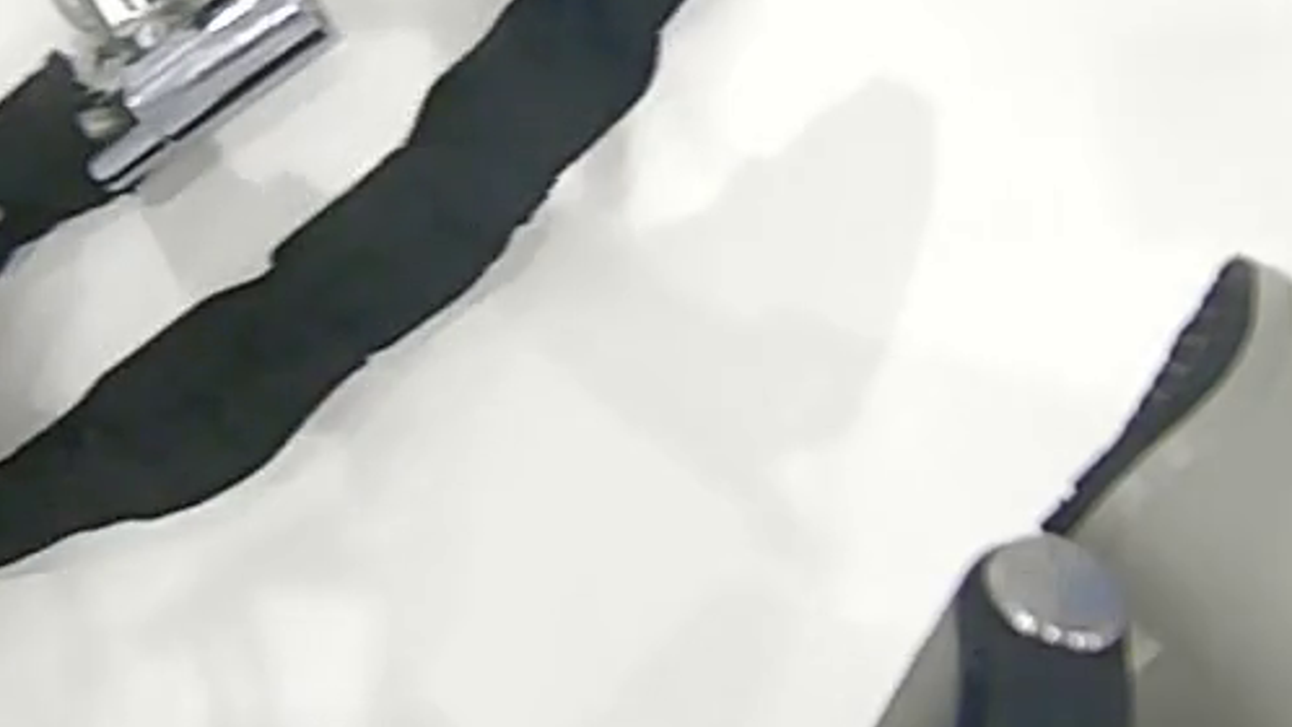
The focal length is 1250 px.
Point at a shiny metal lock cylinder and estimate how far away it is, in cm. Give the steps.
Location: (198, 73)
Opposite edges: (71, 69), (325, 17)
Apparent size = √((325 − 71)² + (69 − 17)²) = 259 px
Real size ≈ 4.6 cm
Depth = focal length × real size / apparent size = 1250 × 4.6 / 259 = 22.2 cm
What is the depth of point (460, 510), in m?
0.238
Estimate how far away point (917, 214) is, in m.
0.221
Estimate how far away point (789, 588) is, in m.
0.234
